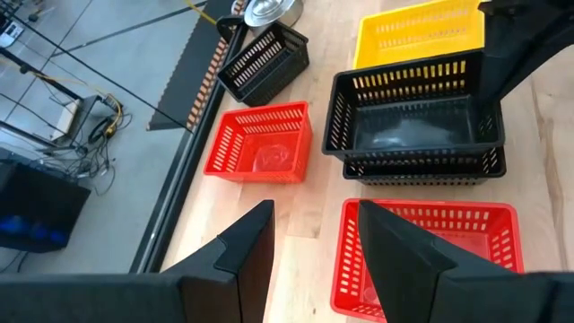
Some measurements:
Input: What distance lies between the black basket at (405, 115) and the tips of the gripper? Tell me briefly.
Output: 0.302 m away.
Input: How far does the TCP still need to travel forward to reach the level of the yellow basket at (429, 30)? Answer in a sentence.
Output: I'd say 0.348 m.
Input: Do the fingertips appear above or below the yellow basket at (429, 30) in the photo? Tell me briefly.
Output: In the photo, the fingertips are below the yellow basket at (429, 30).
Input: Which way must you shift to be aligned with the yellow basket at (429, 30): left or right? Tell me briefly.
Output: Looks like right.
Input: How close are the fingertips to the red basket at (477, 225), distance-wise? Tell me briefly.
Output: 0.244 m.
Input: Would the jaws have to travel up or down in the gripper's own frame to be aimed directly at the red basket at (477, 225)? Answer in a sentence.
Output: Go down.
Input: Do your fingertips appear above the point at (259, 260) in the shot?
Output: Yes.
